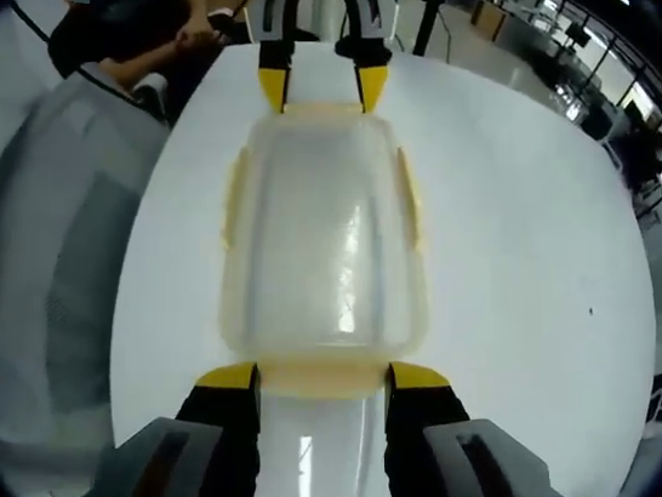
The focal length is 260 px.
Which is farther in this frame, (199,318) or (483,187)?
(483,187)

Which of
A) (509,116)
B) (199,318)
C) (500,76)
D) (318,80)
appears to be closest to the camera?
(199,318)

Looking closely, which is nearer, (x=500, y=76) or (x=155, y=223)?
(x=155, y=223)

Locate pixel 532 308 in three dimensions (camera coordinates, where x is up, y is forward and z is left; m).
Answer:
(-0.069, 0.218, -0.228)

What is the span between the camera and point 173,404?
15.7 cm

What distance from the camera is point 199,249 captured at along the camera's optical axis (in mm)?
208

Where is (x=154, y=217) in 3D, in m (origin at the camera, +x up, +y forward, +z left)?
(0.030, 0.214, 0.178)

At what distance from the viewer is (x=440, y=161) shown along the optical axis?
0.897 ft

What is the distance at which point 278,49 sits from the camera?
0.453 ft

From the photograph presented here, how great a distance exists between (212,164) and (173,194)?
53 millimetres

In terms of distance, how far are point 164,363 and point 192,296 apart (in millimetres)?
66

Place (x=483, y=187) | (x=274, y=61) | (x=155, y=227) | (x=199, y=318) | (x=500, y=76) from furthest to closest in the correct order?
(x=500, y=76)
(x=483, y=187)
(x=155, y=227)
(x=199, y=318)
(x=274, y=61)

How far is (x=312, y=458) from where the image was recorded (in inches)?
6.08

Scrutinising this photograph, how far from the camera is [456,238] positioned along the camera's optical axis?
23.7 centimetres

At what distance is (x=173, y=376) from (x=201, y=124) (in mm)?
284

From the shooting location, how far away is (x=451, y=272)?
22.4 cm

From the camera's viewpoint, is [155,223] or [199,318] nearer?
[199,318]

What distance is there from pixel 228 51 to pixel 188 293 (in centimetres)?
44.0

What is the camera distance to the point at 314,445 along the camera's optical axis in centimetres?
15.9

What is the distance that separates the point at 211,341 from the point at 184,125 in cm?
26.3

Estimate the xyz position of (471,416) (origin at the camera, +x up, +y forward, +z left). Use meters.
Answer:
(-0.156, 0.174, -0.131)

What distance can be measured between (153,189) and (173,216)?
52mm

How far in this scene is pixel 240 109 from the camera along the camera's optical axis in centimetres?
27.7
